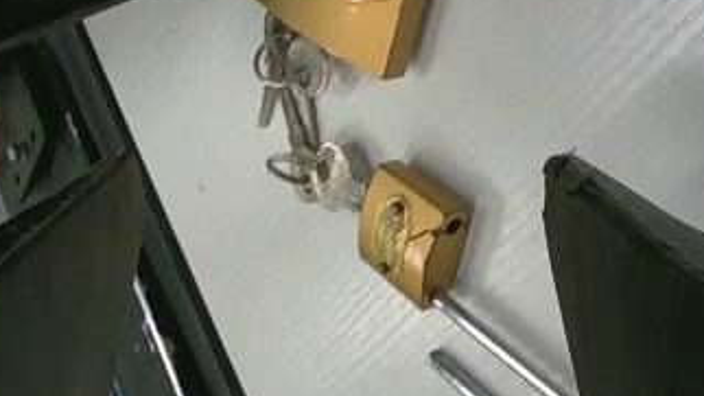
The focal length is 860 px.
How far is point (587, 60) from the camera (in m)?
0.180
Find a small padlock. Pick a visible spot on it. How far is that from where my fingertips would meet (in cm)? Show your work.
Where the fingertips would meet: pixel (341, 171), depth ≈ 14.9 cm
Small padlock: pixel (412, 230), depth ≈ 21.2 cm
Forward = object depth - fingertip depth = 21.2 - 14.9 = 6.3 cm
Right of the fingertips ≈ 1.7 cm
Down from the fingertips ≈ 2.2 cm
Distance = √(forward² + right² + down²) = √(6.3² + 1.7² + 2.2²) = 6.9 cm
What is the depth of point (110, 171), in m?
0.133
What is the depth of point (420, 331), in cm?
23.1
